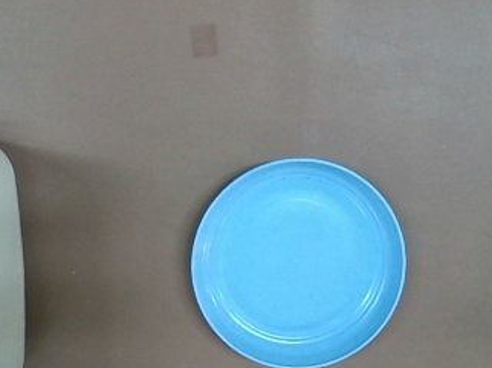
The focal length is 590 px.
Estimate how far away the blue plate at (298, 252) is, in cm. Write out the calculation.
Physical size ≈ 20.0 cm
Edges: (191, 264), (405, 264)
Size in the image = 405 − 191 = 214 px
Depth = focal length × physical size ÷ size in the image = 590 × 20.0 ÷ 214 = 55.1 cm
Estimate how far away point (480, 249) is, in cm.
57.5
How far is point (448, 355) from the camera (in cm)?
58.2
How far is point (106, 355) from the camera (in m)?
0.573
